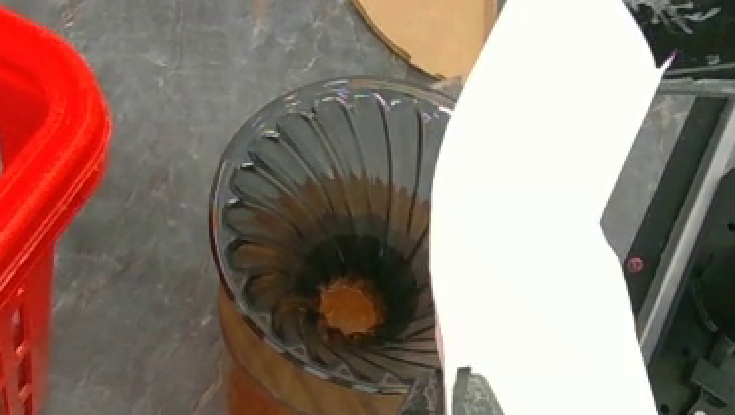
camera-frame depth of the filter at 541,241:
13.1 centimetres
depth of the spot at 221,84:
51.7 centimetres
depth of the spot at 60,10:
51.7 centimetres
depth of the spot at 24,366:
33.2 centimetres
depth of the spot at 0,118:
23.9 centimetres
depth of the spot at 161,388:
42.9 centimetres
